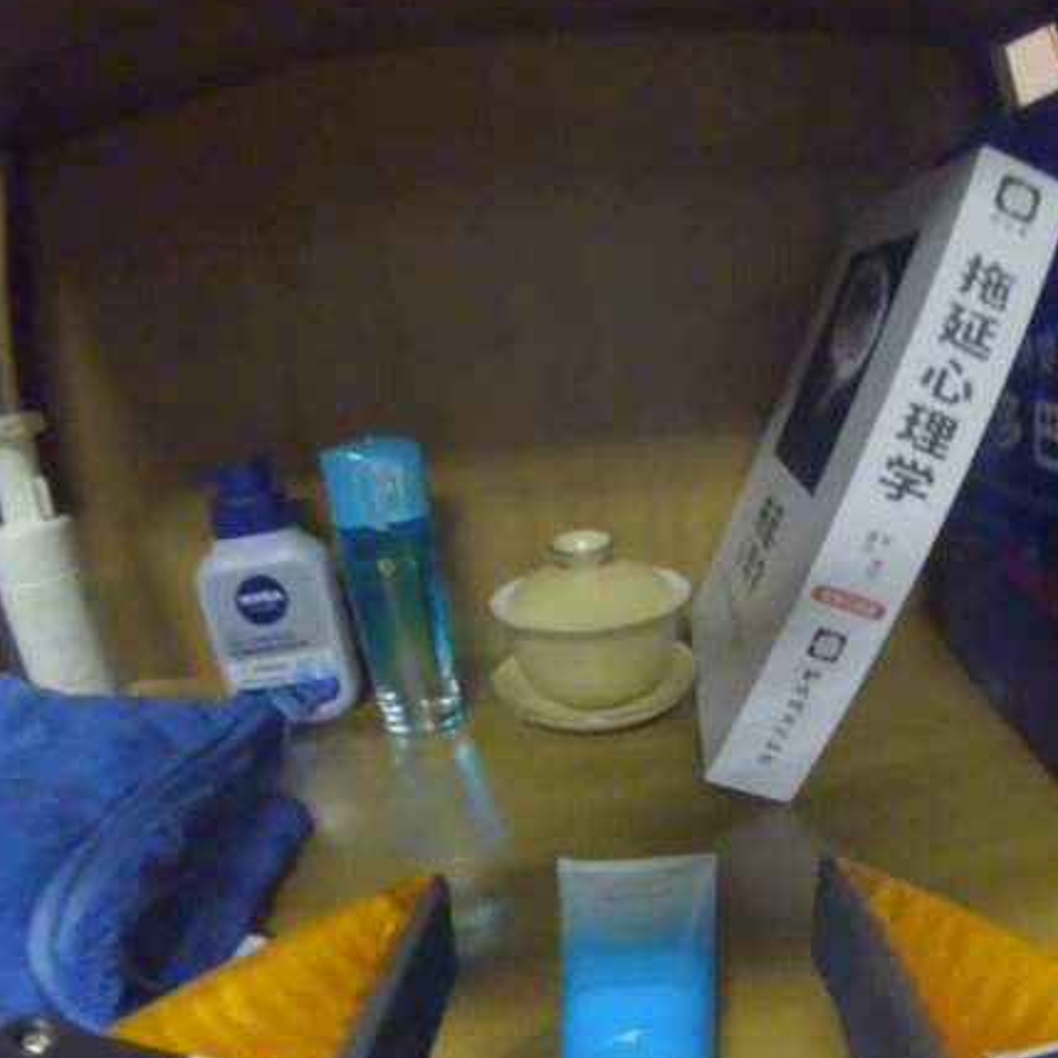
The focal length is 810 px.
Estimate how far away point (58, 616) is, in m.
0.287
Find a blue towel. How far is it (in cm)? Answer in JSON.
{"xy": [35, 866], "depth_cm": 14.8}
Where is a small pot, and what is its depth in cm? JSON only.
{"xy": [584, 611], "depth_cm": 30.6}
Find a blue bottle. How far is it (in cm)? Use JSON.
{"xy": [376, 470], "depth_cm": 29.2}
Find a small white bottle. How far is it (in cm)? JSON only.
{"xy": [268, 582], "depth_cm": 31.9}
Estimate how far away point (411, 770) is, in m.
0.309
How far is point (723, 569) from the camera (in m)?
0.367
